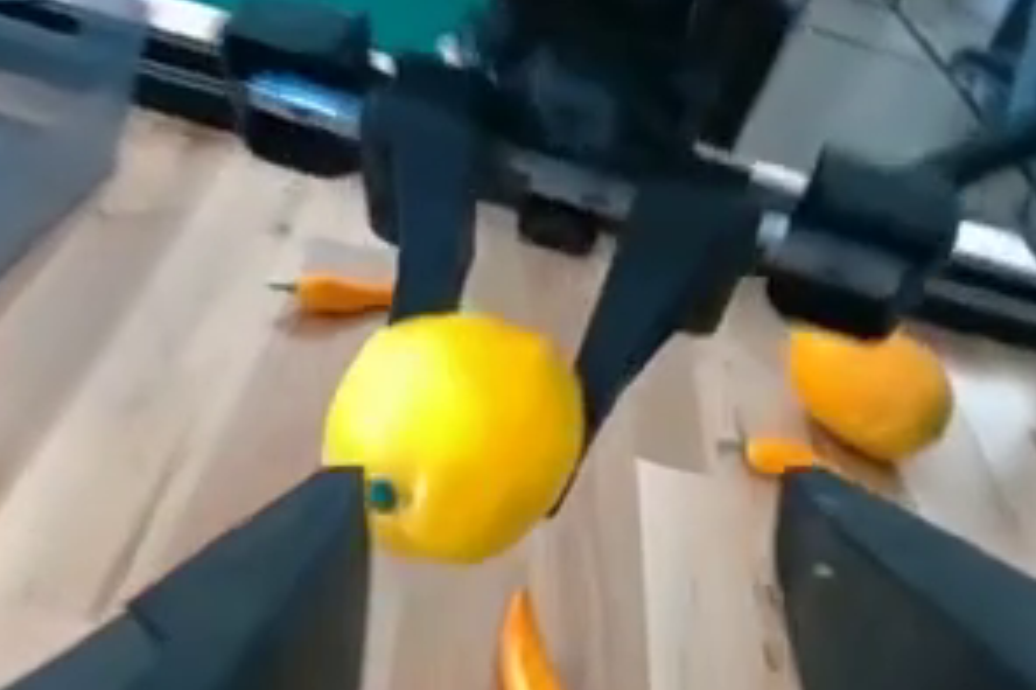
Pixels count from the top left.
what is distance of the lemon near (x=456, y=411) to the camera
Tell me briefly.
From where the picture was taken, the lemon near (x=456, y=411) is about 20.9 cm away.

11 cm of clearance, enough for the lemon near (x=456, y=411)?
Yes.

